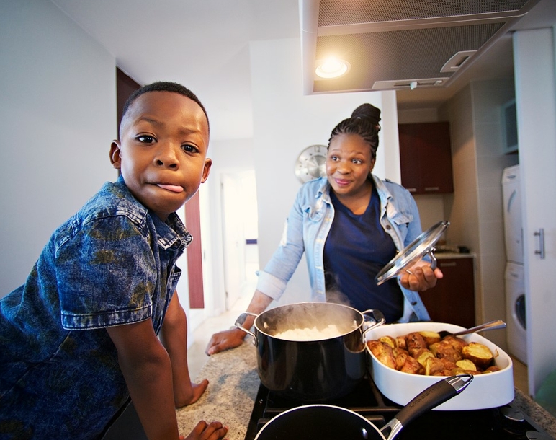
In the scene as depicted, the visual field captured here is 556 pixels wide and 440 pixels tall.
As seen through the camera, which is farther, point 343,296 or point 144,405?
point 343,296

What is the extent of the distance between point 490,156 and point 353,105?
6.53ft

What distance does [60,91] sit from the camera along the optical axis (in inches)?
58.8

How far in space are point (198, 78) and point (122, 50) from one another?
625 millimetres

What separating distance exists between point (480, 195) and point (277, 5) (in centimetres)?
263

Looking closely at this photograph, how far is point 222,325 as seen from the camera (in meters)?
3.98

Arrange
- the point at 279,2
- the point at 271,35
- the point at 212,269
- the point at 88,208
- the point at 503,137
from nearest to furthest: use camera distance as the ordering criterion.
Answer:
the point at 88,208 < the point at 279,2 < the point at 271,35 < the point at 503,137 < the point at 212,269

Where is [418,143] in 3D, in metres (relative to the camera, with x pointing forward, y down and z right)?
(3.29, -0.89, 1.65)

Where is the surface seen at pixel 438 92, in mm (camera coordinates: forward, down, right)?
(3154, -1433, 1811)

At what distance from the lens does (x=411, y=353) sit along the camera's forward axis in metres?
0.62

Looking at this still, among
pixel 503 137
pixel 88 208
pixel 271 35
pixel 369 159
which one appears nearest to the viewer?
pixel 88 208

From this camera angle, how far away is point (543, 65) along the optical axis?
2043 millimetres

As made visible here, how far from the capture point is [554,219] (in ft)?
6.57

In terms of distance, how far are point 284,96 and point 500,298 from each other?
291 cm

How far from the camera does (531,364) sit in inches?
79.9

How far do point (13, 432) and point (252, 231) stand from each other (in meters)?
9.11

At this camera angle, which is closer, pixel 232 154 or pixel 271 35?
pixel 271 35

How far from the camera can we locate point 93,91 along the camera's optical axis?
174cm

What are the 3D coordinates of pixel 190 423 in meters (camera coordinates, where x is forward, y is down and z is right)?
(0.55, 0.40, -0.17)

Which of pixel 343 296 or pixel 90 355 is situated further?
pixel 343 296

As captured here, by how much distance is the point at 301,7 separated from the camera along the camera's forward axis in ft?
1.73

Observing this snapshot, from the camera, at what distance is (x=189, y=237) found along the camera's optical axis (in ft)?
1.92

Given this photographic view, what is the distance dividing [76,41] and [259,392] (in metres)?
2.21
